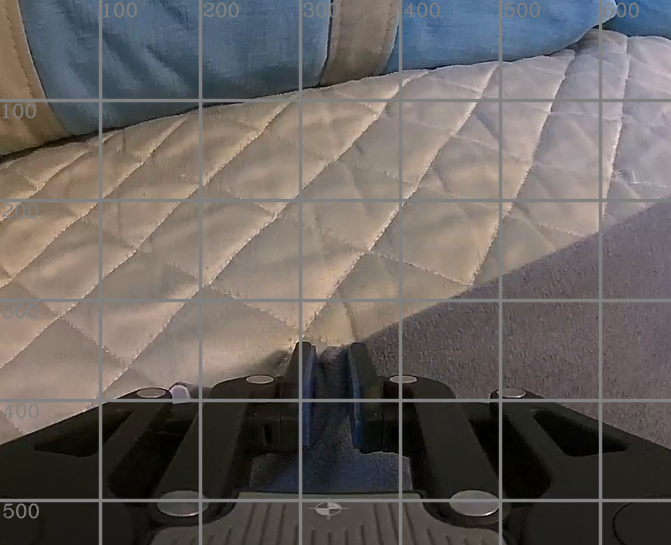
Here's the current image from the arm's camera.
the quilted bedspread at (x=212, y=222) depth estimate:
208 millimetres.
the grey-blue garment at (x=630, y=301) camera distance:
161 millimetres.
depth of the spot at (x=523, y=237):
193 millimetres.
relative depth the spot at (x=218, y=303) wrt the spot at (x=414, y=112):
-71 millimetres.
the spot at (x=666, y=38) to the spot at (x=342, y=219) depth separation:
105 millimetres.
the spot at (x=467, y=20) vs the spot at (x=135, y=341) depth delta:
91 millimetres.
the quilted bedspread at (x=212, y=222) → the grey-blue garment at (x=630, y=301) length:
173 millimetres.
